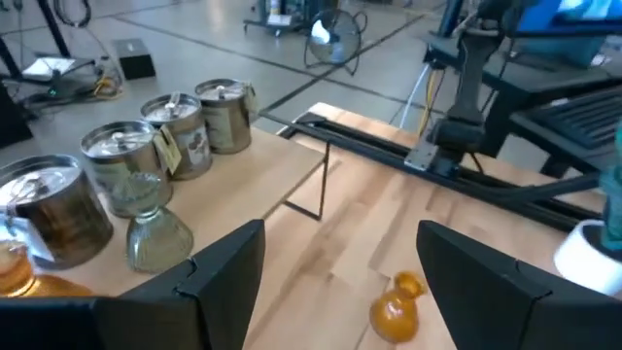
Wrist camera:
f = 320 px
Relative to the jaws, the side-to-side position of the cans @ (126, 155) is 205 mm left.
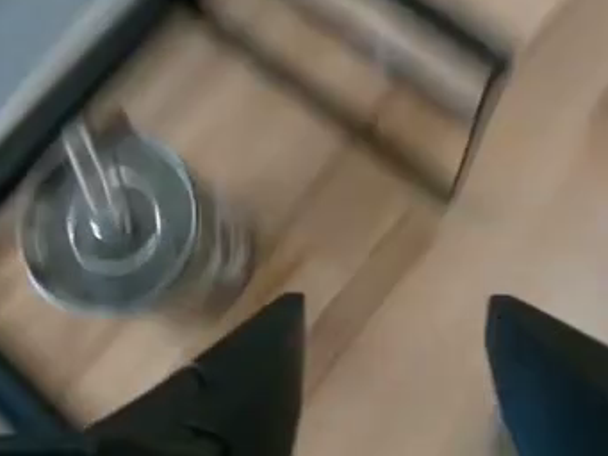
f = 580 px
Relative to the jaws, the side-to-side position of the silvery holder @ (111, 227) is 105 mm left.
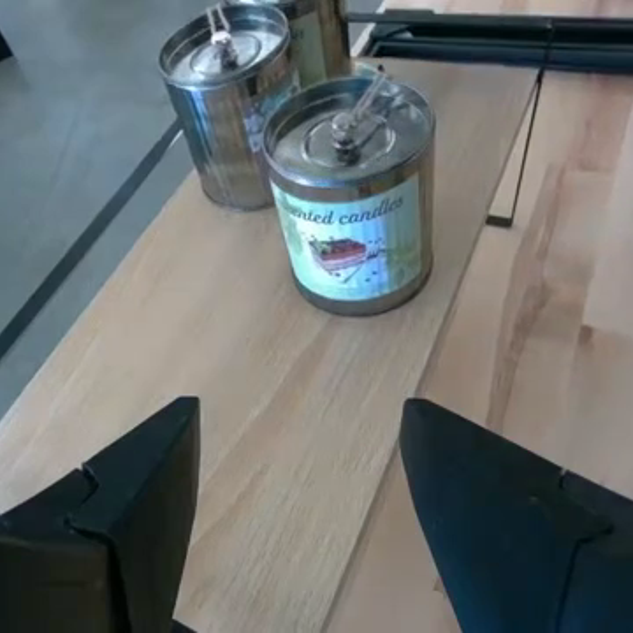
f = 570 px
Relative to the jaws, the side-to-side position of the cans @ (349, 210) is 32 mm right.
